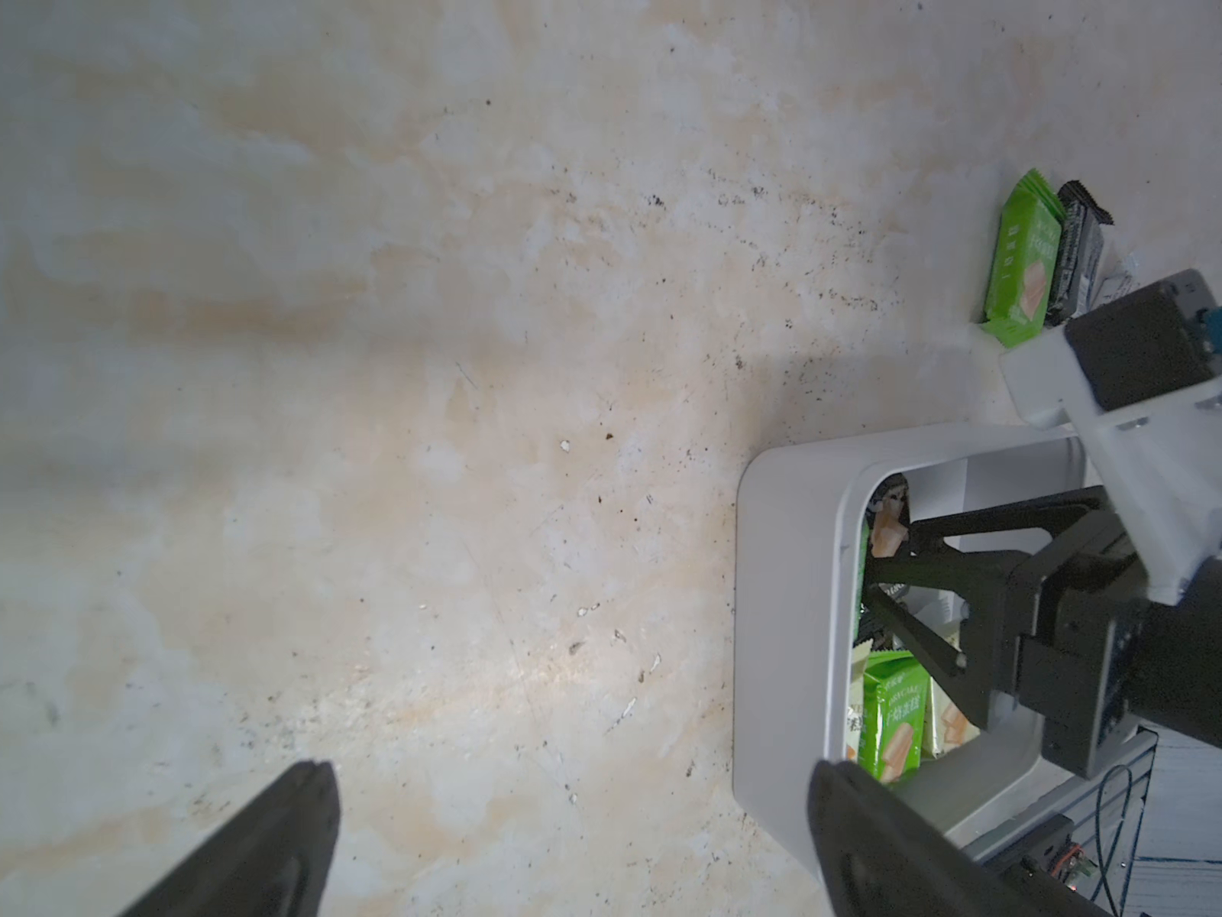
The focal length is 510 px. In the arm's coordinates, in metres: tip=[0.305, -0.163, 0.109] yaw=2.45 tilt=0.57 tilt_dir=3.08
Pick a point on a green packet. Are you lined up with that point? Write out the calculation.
Green packet: pixel (1032, 218)
Spot straight below the gripper: (422, 586)
Gap right in the image ~ 0.331 m
Gap up in the image ~ 0.149 m
Image right, in the arm's axes = (cos(yaw), sin(yaw)) = (cos(2.45), sin(2.45)) = (-0.770, 0.638)
Image up, in the arm's axes = (-sin(yaw), cos(yaw)) = (-0.638, -0.770)
Move = gap right * image right + gap up * image up = 0.331 * (-0.770, 0.638) + 0.149 * (-0.638, -0.770) = (-0.350, 0.096) m
Target = tip + move = (0.305, -0.163) + (-0.350, 0.096) = (-0.045, -0.067) m
Length of the move = sqrt((-0.350)**2 + 0.096**2) = 0.363 m
Lined up (within 0.02 m)? 0.363 >= 0.02, so no
